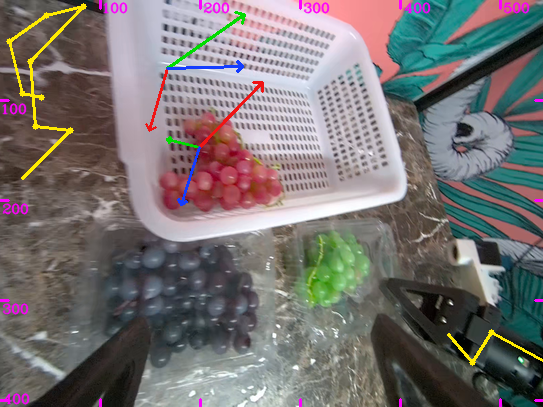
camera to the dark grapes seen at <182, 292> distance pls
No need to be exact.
Around 20 cm.

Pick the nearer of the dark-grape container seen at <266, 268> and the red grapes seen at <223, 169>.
The red grapes.

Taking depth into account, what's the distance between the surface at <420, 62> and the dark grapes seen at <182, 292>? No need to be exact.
Around 67 cm.

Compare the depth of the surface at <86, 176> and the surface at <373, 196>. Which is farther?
The surface at <373, 196>.

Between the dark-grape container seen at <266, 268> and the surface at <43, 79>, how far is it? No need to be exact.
Around 33 cm.

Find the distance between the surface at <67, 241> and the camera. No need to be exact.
Around 21 cm.

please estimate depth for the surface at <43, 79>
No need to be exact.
Around 23 cm.

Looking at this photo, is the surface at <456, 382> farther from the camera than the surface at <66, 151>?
No.

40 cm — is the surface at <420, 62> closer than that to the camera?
No.

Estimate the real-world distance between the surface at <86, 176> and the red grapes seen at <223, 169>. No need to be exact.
Around 15 cm.

